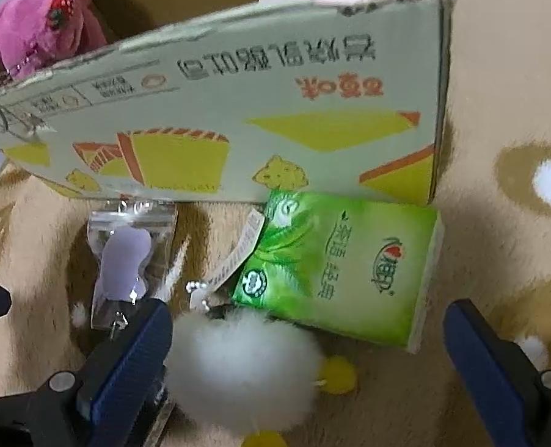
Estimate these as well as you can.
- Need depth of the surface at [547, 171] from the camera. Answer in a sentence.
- I'd say 147 mm.
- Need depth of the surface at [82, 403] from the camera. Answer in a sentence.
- I'd say 69 mm.
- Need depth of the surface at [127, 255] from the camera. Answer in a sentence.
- I'd say 196 mm.
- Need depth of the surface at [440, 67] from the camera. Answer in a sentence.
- I'd say 86 mm.
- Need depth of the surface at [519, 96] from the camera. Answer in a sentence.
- I'd say 168 mm.
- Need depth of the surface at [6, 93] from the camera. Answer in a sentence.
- I'd say 120 mm.
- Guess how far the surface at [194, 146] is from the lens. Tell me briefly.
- Depth: 144 mm.
